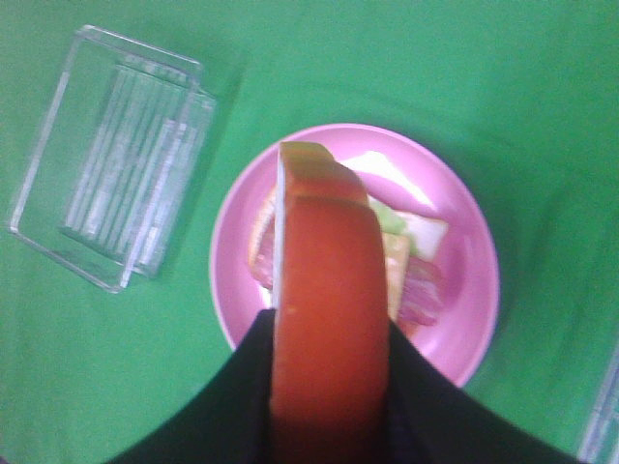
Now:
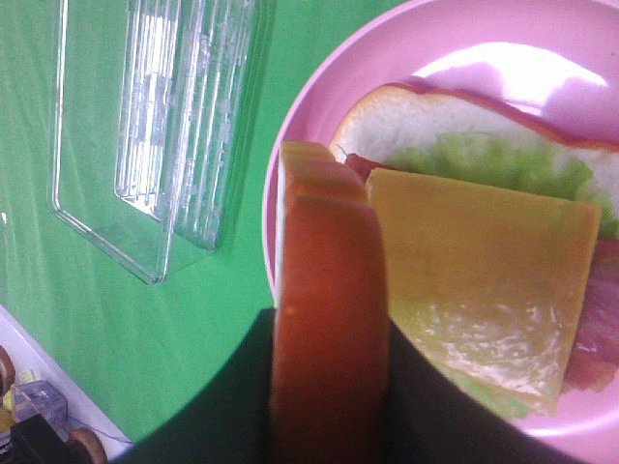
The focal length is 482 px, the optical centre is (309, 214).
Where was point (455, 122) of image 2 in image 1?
hidden
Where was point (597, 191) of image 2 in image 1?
[410, 233]
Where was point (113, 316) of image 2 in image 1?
[29, 342]
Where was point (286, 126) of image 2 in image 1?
[240, 186]
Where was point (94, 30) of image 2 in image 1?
[75, 105]
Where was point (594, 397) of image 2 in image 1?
hidden
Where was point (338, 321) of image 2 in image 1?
moved
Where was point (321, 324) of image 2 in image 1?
moved
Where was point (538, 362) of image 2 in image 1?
hidden
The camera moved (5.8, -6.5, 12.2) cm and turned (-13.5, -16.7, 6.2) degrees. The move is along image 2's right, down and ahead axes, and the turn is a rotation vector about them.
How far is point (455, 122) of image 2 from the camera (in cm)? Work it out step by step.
Same point in image 1: hidden, so can't triangulate
Depth by eye: about 19.4 cm
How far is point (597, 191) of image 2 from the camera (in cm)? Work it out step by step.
Same point in image 1: (410, 233)
Lens distortion: small
With the camera's turn undone = (410, 233) rotated by (13.5, 16.7, -6.2) degrees = (571, 92)
Parallax in y = 92 - 191 = -99 px
Pixels from centre = 92 - 214 = -122 px
Depth = (focal length * move down - pixels from centre * move ahead) / parallax = (482 * (-6.5) - (-122) * 12.2) / (-99) = (-3133 - (-1488.4)) / (-99) = -1644.6 / (-99) = 16.6 cm
